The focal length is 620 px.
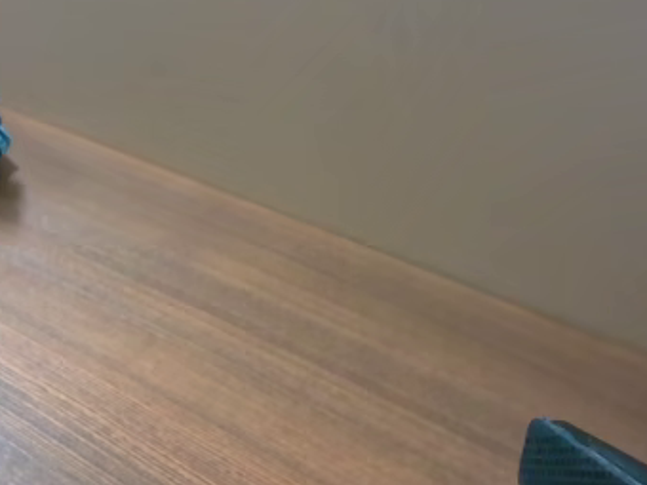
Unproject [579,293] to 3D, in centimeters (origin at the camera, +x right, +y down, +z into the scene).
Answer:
(23.0, 4.6, 60.0)

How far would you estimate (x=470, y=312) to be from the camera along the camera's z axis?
22.97 inches

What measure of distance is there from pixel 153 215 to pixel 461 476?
36.6 centimetres

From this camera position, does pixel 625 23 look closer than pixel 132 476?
No

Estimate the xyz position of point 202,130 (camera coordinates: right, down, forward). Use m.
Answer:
(-0.137, -0.127, 0.683)

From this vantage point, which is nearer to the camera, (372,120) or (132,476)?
(132,476)

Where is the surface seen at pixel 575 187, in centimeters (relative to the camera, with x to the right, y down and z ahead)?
(21.7, -4.9, 56.9)

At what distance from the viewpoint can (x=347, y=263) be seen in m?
0.609

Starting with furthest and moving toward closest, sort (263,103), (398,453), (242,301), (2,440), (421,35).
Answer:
(263,103) > (421,35) > (242,301) > (398,453) > (2,440)

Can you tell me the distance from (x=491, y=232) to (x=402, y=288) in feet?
0.330

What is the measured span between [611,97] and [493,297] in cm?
20.5

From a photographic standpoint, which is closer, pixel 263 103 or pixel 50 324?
pixel 50 324

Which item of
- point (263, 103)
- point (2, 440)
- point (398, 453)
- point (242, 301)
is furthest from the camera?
point (263, 103)

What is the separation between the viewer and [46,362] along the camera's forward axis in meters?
0.372

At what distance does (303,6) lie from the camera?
0.596 meters

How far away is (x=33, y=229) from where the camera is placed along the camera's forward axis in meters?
0.510

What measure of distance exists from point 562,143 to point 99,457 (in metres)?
0.450

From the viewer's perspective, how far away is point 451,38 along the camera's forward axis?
560 mm

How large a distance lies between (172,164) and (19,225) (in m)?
0.233

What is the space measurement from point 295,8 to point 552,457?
1.869 feet

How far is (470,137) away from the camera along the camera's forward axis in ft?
1.919

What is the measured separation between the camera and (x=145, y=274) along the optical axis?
495mm

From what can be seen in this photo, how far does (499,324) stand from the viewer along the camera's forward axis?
1.886ft
